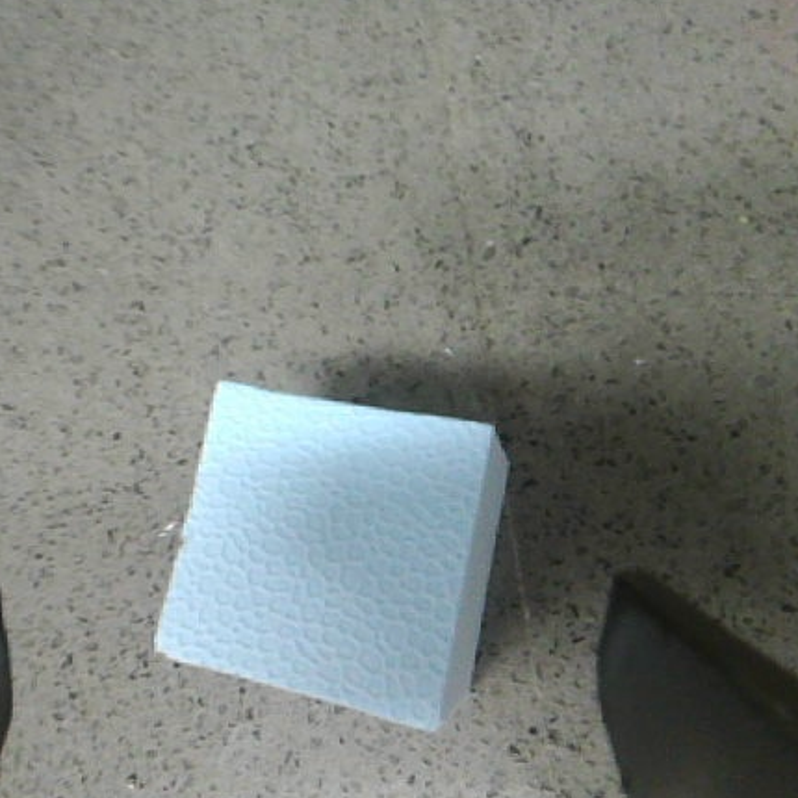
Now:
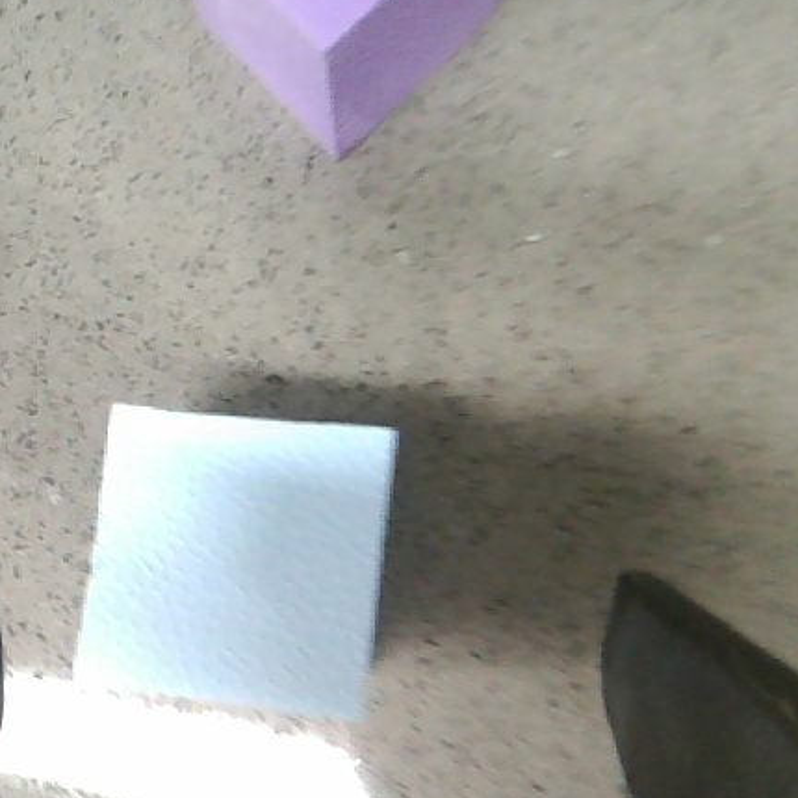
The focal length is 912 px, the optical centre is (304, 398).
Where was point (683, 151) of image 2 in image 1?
[66, 208]
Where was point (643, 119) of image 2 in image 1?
[30, 195]
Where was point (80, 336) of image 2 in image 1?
out of view
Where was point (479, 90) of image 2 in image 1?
out of view
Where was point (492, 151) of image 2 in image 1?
out of view
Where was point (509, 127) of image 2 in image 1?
out of view
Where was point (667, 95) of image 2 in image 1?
[44, 169]
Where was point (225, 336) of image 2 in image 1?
out of view
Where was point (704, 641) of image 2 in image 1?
on the gripper
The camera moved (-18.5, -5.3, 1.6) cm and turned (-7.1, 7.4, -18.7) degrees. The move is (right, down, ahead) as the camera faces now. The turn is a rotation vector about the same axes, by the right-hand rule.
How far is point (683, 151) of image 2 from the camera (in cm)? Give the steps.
Same point in image 1: (66, 208)
Lens distortion: small
Without the rotation = (66, 208) rotated by (7.1, -7.4, 18.7) degrees = (25, -15)
Parallax in x = 25 - 683 = -658 px
Pixels from centre = 25 - 304 = -279 px
Depth = (focal length * move right - pixels from centre * move ahead) / parallax = (912 * (-18.5) - (-279) * 1.6) / (-658) = (-16872 - (-446.4)) / (-658) = -16425.6 / (-658) = 25.0 cm
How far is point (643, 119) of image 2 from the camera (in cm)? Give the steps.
Same point in image 1: (30, 195)
Lens distortion: small
Without the rotation = (30, 195) rotated by (7.1, -7.4, 18.7) degrees = (-10, -44)
Parallax in x = -10 - 643 = -653 px
Pixels from centre = -10 - 304 = -314 px
Depth = (focal length * move right - pixels from centre * move ahead) / parallax = (912 * (-18.5) - (-314) * 1.6) / (-653) = (-16872 - (-502.4)) / (-653) = -16369.6 / (-653) = 25.1 cm
